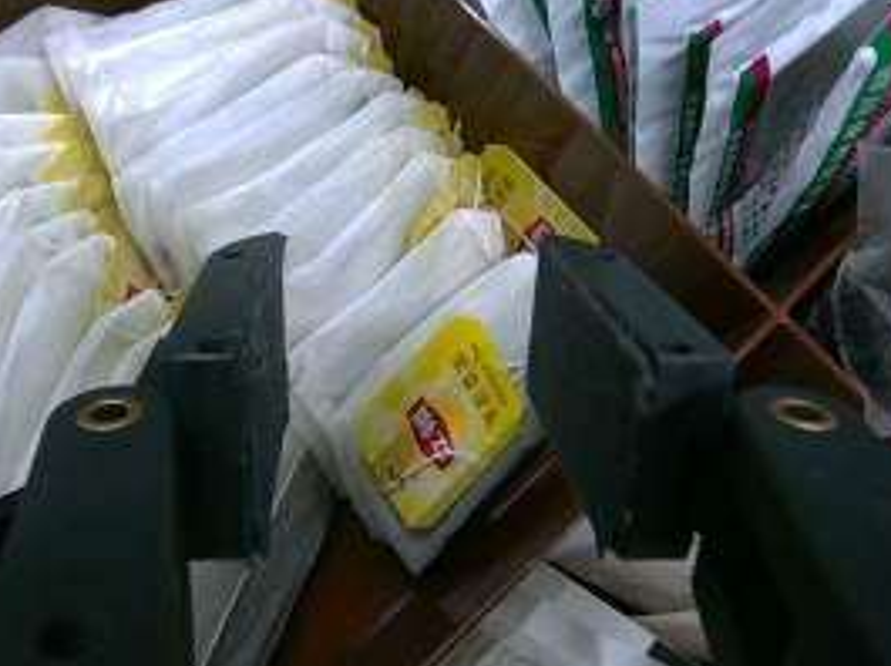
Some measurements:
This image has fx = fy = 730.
As far as I can tell, the yellow label at 442,418 is 5 in from the camera.
